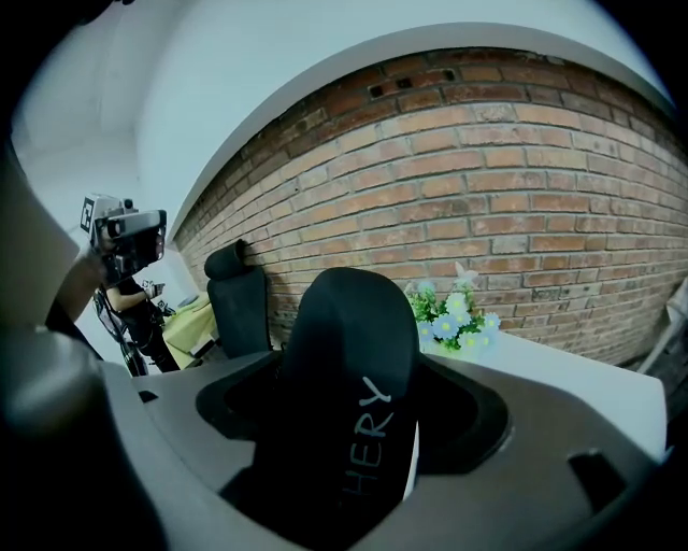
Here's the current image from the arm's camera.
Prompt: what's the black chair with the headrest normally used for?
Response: sitting on

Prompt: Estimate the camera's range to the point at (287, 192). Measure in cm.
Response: Its depth is about 53.7 centimetres.

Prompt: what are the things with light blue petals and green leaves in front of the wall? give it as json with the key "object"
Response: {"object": "flowers"}

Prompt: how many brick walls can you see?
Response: just one

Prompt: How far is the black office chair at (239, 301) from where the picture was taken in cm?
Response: 74.5 centimetres or so.

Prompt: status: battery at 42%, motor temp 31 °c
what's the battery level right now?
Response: 42%

